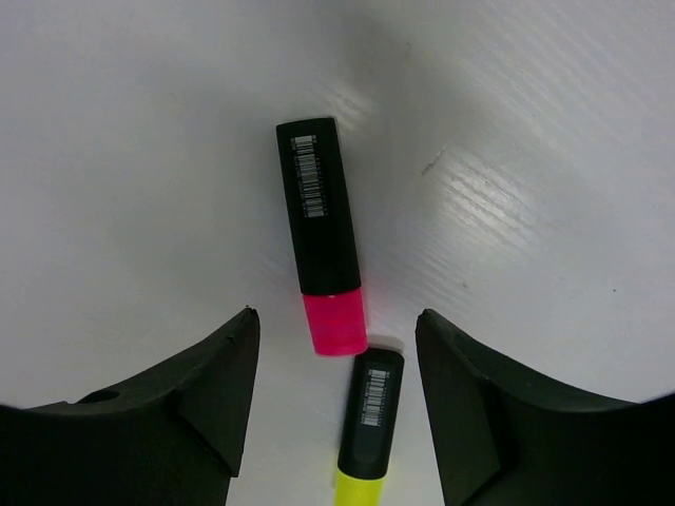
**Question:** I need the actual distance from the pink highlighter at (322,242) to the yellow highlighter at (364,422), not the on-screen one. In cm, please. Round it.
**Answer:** 10

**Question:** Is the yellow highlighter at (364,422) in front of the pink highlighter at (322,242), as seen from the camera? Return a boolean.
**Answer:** false

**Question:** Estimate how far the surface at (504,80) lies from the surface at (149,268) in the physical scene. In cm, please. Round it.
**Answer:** 18

